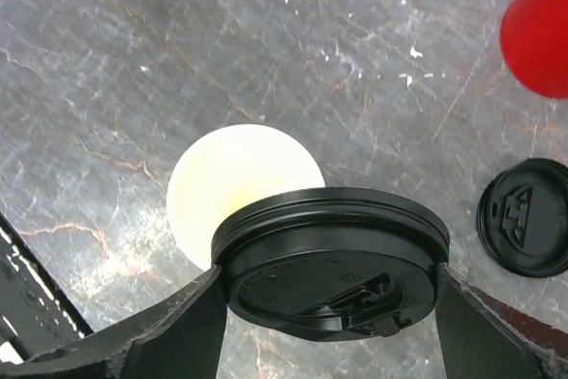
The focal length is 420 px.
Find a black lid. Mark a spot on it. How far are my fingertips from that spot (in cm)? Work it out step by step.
Where the fingertips would meet: pixel (332, 277), depth ≈ 15.0 cm
Black lid: pixel (533, 216), depth ≈ 33.5 cm
Forward = object depth - fingertip depth = 33.5 - 15.0 = 18.5 cm
Right of the fingertips ≈ 16.0 cm
Down from the fingertips ≈ -2.8 cm
Straight-line distance = √(forward² + right² + down²) = √(18.5² + 16.0² + (-2.8)²) = 24.6 cm
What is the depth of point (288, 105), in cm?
34.9
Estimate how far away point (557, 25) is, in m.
0.290
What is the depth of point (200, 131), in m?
0.343
